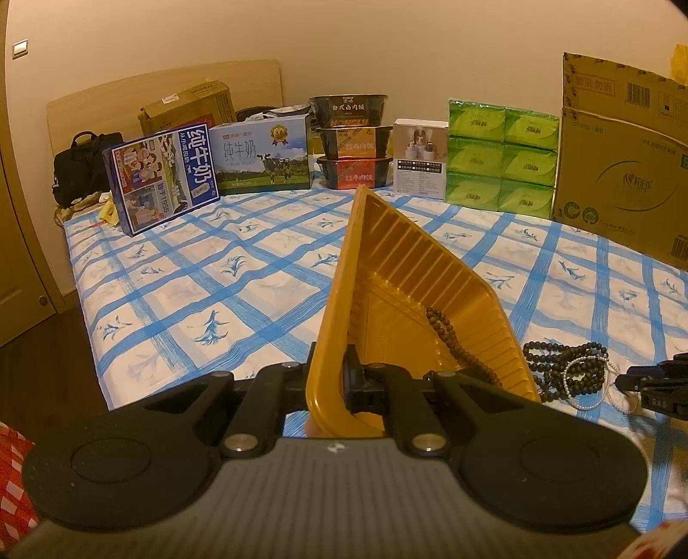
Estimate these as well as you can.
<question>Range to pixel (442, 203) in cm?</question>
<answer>71.8</answer>
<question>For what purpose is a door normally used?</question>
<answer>A door is normally used to open or close off the entrance to a room.</answer>
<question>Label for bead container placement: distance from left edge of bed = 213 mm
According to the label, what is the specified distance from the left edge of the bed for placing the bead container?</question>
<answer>The specified distance is 213 mm.</answer>
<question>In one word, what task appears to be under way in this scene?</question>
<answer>Tidying</answer>
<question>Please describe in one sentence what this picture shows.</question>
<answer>A black gripper holds a yellow plastic container with a string of brown beads inside it, above a bed with a blue and white patterned cover on which boxes, green packs and more beads are placed.</answer>
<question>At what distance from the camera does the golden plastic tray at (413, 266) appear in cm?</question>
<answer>34.6</answer>
